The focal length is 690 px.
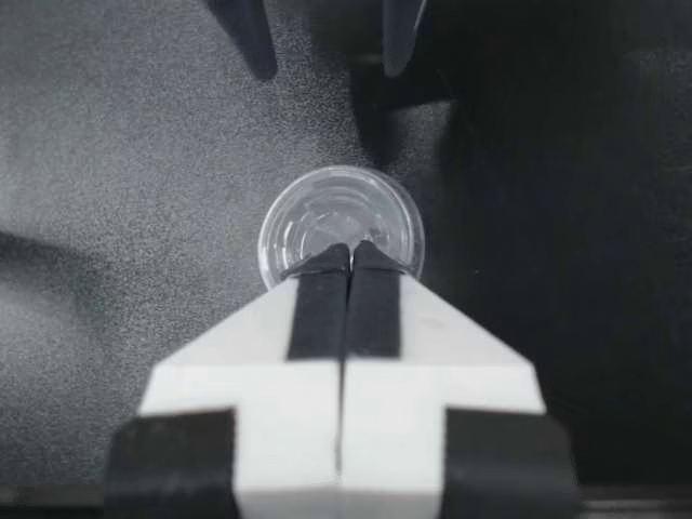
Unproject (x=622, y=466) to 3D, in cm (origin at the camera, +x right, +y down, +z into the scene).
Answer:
(7.1, 5.0, 17.4)

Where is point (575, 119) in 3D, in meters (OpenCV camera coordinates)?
(0.067, -0.043, 0.198)

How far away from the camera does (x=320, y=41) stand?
9.06 inches

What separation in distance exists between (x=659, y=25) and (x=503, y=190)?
63 millimetres

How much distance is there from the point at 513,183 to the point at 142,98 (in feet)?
0.453

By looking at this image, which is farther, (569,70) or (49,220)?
(49,220)

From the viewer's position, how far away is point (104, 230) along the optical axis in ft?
0.799

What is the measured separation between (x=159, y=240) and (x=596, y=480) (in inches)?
6.07

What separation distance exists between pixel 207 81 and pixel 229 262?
68mm

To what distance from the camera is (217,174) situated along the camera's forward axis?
0.764 ft

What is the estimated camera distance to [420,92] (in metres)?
0.214

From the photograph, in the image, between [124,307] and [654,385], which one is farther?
[124,307]

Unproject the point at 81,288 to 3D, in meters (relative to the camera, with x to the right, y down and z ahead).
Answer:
(-0.092, 0.007, 0.242)

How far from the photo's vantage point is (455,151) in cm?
20.7

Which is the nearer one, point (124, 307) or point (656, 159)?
point (656, 159)

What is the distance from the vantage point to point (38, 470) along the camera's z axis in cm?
23.2

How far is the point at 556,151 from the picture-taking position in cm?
19.8

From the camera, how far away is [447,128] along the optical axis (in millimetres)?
210

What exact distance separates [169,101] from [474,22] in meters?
0.110

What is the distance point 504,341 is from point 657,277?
4.3 centimetres

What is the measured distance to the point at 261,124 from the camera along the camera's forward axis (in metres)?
0.232
